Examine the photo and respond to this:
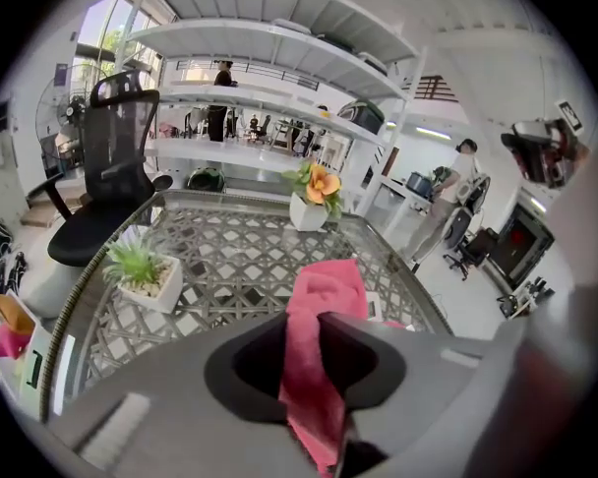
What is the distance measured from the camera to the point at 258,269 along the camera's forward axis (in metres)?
0.23

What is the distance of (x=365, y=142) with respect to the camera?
125.7 cm

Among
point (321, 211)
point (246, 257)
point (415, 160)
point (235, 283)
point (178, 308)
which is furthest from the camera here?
point (415, 160)

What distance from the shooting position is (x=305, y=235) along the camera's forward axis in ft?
1.10

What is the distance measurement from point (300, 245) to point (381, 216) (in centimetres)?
256.5

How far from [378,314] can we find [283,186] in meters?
1.71

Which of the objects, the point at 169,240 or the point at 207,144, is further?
the point at 207,144

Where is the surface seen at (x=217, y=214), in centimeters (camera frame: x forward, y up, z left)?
(30.4, 5.5, 18.2)

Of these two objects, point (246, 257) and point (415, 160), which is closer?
point (246, 257)

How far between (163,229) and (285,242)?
24.3 cm

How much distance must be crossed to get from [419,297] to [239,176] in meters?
1.82

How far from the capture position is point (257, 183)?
1569 millimetres

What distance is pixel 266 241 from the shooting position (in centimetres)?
28.3

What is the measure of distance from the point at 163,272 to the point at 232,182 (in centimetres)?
159.3

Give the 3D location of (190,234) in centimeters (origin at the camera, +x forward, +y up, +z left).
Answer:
(23.6, 0.9, 20.0)

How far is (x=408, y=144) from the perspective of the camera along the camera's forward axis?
3.68 metres

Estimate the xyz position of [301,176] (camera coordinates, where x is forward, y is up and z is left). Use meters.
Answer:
(0.249, 0.110, -0.005)

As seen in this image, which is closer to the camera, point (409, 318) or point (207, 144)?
point (409, 318)

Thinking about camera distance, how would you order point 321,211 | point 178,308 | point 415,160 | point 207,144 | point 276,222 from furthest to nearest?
1. point 415,160
2. point 207,144
3. point 276,222
4. point 321,211
5. point 178,308

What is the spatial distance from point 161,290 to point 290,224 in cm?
28.3

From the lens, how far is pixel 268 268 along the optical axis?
0.770ft

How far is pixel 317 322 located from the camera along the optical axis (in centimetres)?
9.5

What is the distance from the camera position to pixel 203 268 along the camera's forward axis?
0.19 m
